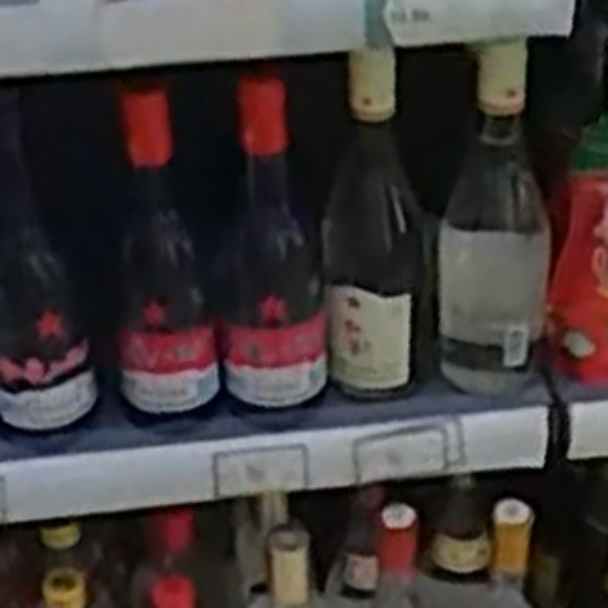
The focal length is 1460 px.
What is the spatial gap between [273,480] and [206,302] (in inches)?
5.17

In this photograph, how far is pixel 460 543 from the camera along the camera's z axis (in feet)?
3.81

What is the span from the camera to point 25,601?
115.0 cm

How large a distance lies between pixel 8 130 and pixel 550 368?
410mm

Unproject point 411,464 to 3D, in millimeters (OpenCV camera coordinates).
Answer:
(72, 107, 993)

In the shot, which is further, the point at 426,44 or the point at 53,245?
the point at 53,245

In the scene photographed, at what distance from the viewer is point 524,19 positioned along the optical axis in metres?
0.81

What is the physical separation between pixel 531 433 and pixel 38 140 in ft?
1.26

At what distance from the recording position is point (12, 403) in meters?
0.96

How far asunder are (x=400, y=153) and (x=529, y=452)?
0.23 meters

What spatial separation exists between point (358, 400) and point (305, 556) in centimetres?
12.3

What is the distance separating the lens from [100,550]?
1.17m

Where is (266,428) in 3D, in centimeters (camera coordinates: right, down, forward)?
(-2.5, 8.3, 98.7)

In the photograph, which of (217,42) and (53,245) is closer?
(217,42)

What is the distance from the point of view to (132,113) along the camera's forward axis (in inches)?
34.28

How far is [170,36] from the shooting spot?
2.559 ft

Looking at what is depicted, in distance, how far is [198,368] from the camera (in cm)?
96.2

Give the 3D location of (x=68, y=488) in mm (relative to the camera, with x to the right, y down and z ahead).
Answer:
(-157, 123, 982)

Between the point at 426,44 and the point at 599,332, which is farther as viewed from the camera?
the point at 599,332

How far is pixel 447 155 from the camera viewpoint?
94.2 cm

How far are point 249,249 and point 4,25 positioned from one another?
22.8cm
